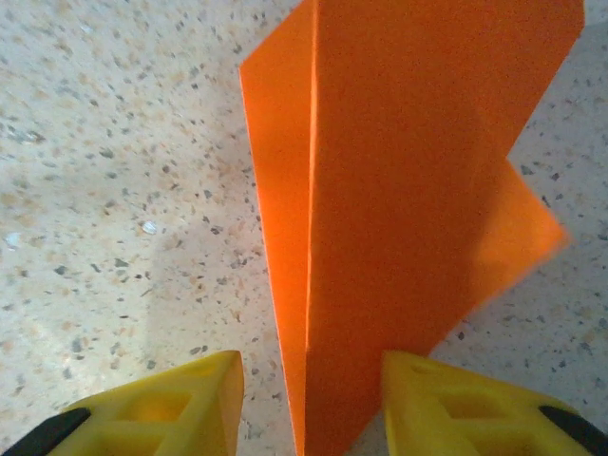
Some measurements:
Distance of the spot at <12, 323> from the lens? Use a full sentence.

The camera's distance to the spot at <12, 323> comes out to 106 millimeters.

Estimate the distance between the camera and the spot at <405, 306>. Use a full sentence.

Looking through the camera, the spot at <405, 306> is about 106 millimeters away.

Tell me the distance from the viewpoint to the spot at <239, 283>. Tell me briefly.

The spot at <239, 283> sits 112 millimeters from the camera.

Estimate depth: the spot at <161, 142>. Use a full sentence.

From where the picture was taken, the spot at <161, 142> is about 124 millimeters away.

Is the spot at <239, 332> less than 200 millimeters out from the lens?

Yes.

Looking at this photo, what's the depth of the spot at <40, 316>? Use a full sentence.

The spot at <40, 316> has a depth from the camera of 107 millimeters.

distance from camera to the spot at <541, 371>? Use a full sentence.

In this image, the depth of the spot at <541, 371> is roughly 108 millimeters.

